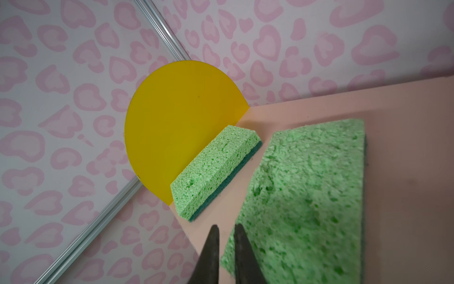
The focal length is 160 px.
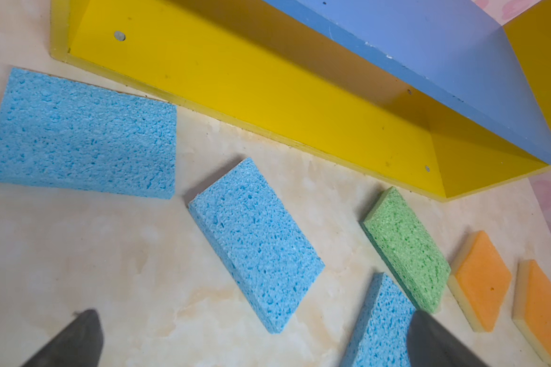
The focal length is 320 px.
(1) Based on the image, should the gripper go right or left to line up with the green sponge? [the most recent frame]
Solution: Right.
